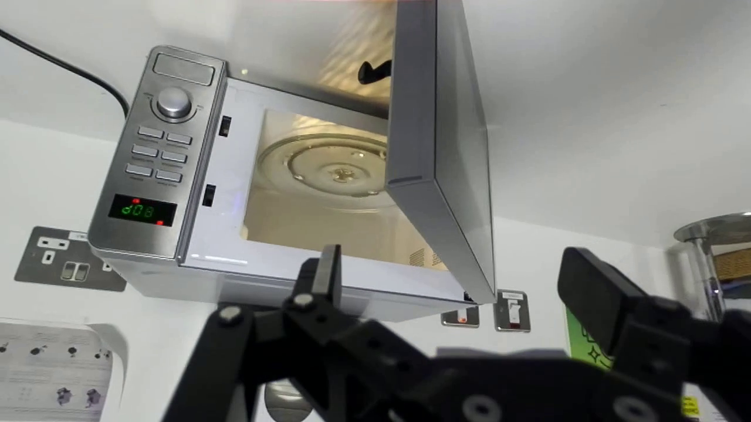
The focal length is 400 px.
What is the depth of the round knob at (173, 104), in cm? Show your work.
Physical span ≈ 3.4 cm
Edges: (173, 87), (173, 118)
Span in the image = 118 − 87 = 31 px
Depth = focal length × physical span / span in the image = 400 × 3.4 / 31 = 43.9 cm
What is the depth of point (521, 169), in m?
0.698
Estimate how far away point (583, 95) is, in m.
0.510
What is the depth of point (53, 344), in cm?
58.5
